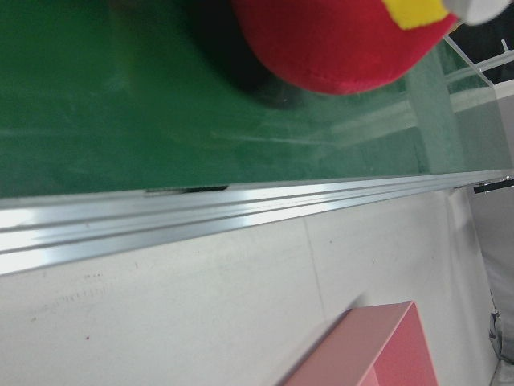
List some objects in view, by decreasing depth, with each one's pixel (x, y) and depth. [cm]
- pink box: [380, 345]; 47.6 cm
- green glass panel: [113, 95]; 13.6 cm

